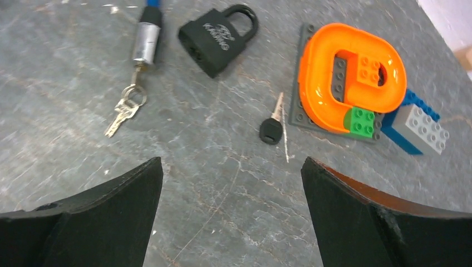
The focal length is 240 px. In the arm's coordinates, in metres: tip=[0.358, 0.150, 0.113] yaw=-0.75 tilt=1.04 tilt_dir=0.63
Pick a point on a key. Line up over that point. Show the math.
Key: pixel (127, 109)
Spot straight below the gripper: (203, 162)
Error right in the image ≈ -0.075 m
Error up in the image ≈ 0.051 m
Image right, in the arm's axes = (cos(yaw), sin(yaw)) = (cos(-0.75), sin(-0.75)) = (0.732, -0.682)
Image up, in the arm's axes = (-sin(yaw), cos(yaw)) = (0.682, 0.732)
Move = error right × image right + error up × image up = -0.075 × (0.732, -0.682) + 0.051 × (0.682, 0.732) = (-0.020, 0.088) m
New position = tip + move = (0.358, 0.150) + (-0.020, 0.088) = (0.338, 0.238) m
Length of the move = √((-0.020)² + 0.088²) = 0.090 m
Already lined up (within 0.02 m)? 0.090 ≥ 0.02, so no
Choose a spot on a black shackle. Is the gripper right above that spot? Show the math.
Black shackle: pixel (250, 14)
Spot straight below the gripper: (203, 162)
Error right in the image ≈ 0.047 m
Error up in the image ≈ 0.164 m
Image right, in the arm's axes = (cos(yaw), sin(yaw)) = (cos(-0.75), sin(-0.75)) = (0.732, -0.682)
Image up, in the arm's axes = (-sin(yaw), cos(yaw)) = (0.682, 0.732)
Move = error right × image right + error up × image up = 0.047 × (0.732, -0.682) + 0.164 × (0.682, 0.732) = (0.146, 0.088) m
New position = tip + move = (0.358, 0.150) + (0.146, 0.088) = (0.504, 0.238) m
Length of the move = √(0.146² + 0.088²) = 0.170 m
Lined up (within 0.02 m)? 0.170 ≥ 0.02, so no
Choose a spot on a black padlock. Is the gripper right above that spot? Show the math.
Black padlock: pixel (214, 44)
Spot straight below the gripper: (203, 162)
Error right in the image ≈ 0.003 m
Error up in the image ≈ 0.115 m
Image right, in the arm's axes = (cos(yaw), sin(yaw)) = (cos(-0.75), sin(-0.75)) = (0.732, -0.682)
Image up, in the arm's axes = (-sin(yaw), cos(yaw)) = (0.682, 0.732)
Move = error right × image right + error up × image up = 0.003 × (0.732, -0.682) + 0.115 × (0.682, 0.732) = (0.081, 0.082) m
New position = tip + move = (0.358, 0.150) + (0.081, 0.082) = (0.439, 0.232) m
Length of the move = √(0.081² + 0.082²) = 0.115 m
Lined up (within 0.02 m)? 0.115 ≥ 0.02, so no
